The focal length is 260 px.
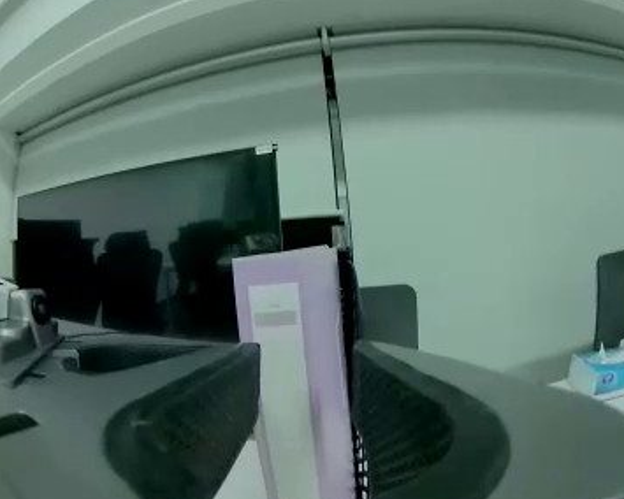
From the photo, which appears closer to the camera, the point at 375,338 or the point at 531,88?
the point at 375,338

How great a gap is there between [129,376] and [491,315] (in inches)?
32.82

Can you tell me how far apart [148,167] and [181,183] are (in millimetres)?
69

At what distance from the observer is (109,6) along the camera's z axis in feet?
1.888

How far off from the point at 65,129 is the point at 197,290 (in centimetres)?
132.1

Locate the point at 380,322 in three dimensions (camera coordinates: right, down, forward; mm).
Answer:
(116, 125, 445)

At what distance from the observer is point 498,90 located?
2.156ft

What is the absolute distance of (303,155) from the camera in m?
0.752

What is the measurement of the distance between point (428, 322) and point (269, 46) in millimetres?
999

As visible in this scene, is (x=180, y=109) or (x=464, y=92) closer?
(x=464, y=92)

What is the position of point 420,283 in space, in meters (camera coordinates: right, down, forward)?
(0.297, 0.098, 0.705)

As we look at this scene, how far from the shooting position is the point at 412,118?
70.2 centimetres

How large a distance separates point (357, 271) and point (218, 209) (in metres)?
0.484

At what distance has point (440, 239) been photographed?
2.281ft

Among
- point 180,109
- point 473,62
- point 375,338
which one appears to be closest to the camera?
point 375,338

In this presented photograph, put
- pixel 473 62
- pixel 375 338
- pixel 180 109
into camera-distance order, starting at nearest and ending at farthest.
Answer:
pixel 375 338 < pixel 473 62 < pixel 180 109

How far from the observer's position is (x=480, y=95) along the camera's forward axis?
2.189 ft

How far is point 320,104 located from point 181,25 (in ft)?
1.726

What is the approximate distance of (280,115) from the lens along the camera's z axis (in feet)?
2.496

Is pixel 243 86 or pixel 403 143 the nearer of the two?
pixel 403 143

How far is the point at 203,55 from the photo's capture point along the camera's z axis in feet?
2.467

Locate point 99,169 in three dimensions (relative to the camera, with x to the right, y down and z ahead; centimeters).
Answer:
(-87.0, -30.1, 87.0)

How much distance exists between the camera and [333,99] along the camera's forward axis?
2.424 feet
